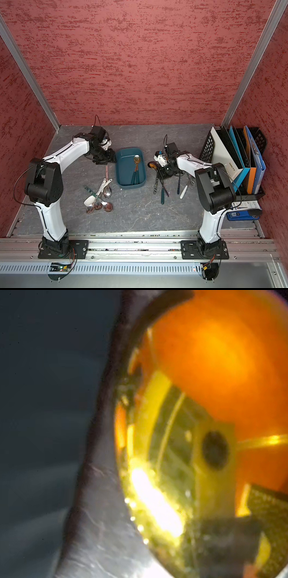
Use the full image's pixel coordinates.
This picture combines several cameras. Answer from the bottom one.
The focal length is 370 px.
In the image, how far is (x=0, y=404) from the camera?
9.8 centimetres

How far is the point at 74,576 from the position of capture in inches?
5.66

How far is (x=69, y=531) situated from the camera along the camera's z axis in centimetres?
14.5

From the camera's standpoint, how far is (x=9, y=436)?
0.103 metres

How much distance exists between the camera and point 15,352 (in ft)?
0.319
